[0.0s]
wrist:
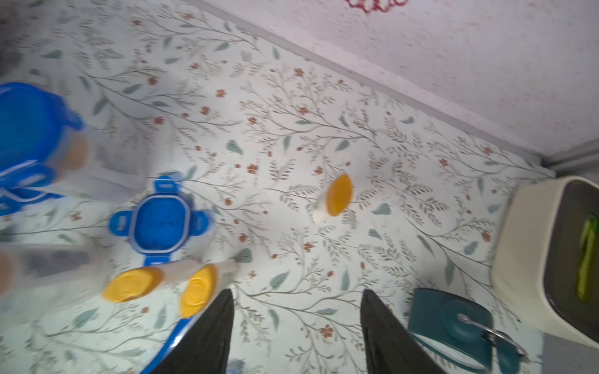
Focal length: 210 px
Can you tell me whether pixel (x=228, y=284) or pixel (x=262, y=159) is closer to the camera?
Pixel (x=228, y=284)
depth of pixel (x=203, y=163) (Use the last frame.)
336 mm
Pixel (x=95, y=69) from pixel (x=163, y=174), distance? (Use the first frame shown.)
224 mm
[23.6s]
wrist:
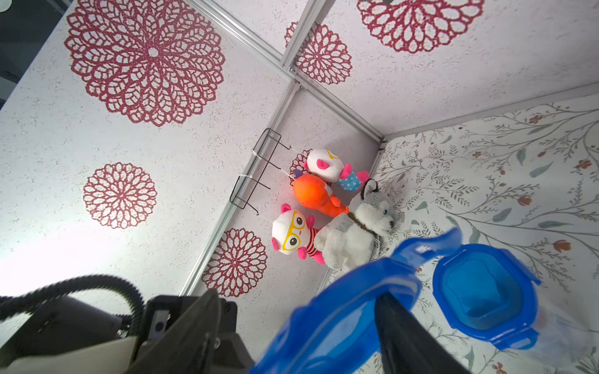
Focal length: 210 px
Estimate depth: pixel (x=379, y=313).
90 mm
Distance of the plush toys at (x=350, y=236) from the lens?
525 mm
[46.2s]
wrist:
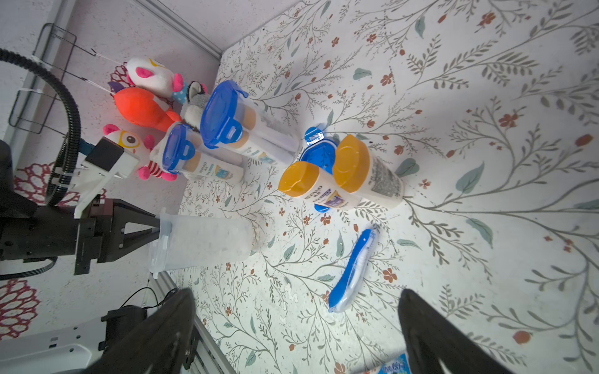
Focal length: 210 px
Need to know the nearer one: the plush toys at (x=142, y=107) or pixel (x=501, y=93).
Pixel (x=501, y=93)
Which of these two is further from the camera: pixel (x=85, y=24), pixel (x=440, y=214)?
Pixel (x=85, y=24)
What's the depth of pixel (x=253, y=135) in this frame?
303 mm
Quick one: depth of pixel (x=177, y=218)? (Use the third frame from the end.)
310 mm
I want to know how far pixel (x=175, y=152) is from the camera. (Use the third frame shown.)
375 mm
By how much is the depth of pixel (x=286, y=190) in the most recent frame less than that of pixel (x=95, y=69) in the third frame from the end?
157 mm
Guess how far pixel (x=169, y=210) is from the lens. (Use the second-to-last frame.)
614 mm
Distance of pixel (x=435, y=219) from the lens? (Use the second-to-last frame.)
443 mm
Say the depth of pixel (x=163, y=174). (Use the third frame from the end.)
327 mm
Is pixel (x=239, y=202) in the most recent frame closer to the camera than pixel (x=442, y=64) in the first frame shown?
Nope
